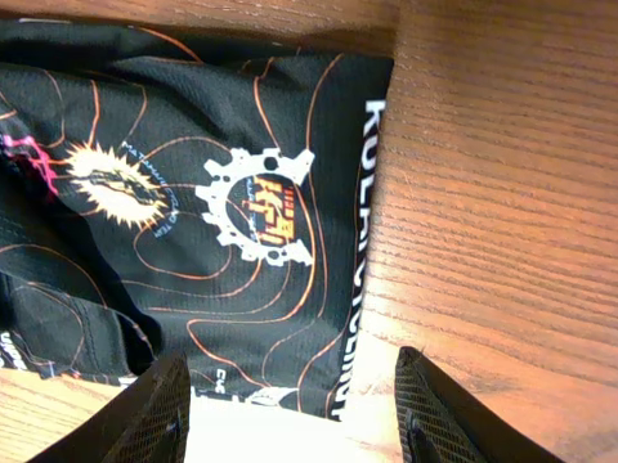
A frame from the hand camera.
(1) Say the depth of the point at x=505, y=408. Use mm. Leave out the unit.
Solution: 199
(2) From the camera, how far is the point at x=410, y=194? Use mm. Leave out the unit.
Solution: 165
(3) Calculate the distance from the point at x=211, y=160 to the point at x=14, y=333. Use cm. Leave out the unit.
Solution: 13.7
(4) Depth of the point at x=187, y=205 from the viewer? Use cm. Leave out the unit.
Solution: 15.6
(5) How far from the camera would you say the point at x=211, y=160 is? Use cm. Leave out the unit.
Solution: 14.5
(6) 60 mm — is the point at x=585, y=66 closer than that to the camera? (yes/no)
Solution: No.
